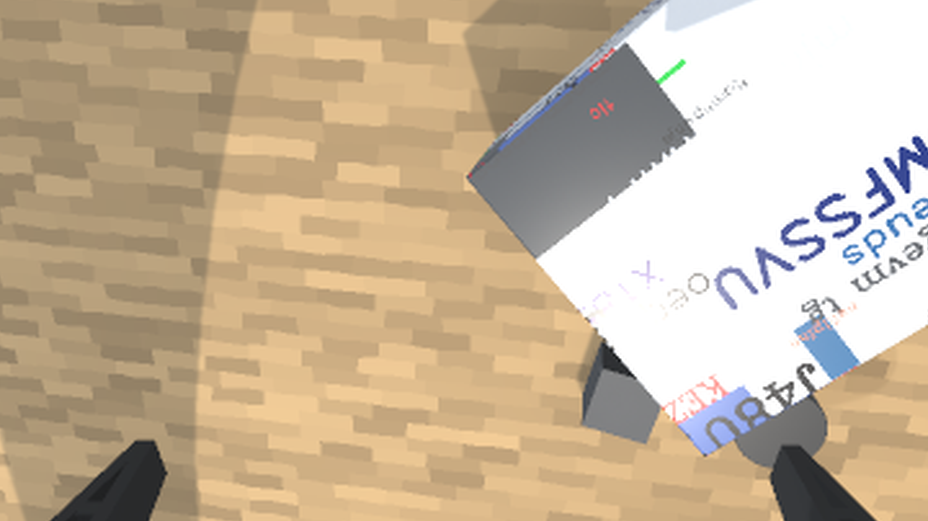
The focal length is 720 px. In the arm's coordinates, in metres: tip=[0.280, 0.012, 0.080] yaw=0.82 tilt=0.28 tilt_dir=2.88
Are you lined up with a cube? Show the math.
Cube: pixel (617, 398)
Spot straight below the gripper: (526, 238)
Error right in the picture ≈ 0.038 m
Error up in the picture ≈ -0.085 m
Picture right, in the arm's axes = (cos(yaw), sin(yaw)) = (cos(0.82), sin(0.82)) = (0.682, 0.731)
Picture up, in the arm's axes = (-sin(yaw), cos(yaw)) = (-0.731, 0.682)
Move = error right · picture right + error up · picture up = 0.038 · (0.682, 0.731) + (-0.085) · (-0.731, 0.682) = (0.088, -0.030) m
New position = tip + move = (0.280, 0.012) + (0.088, -0.030) = (0.368, -0.018) m
Length of the move = √(0.088² + (-0.030)²) = 0.093 m
Lined up (within 0.02 m)? 0.093 ≥ 0.02, so no
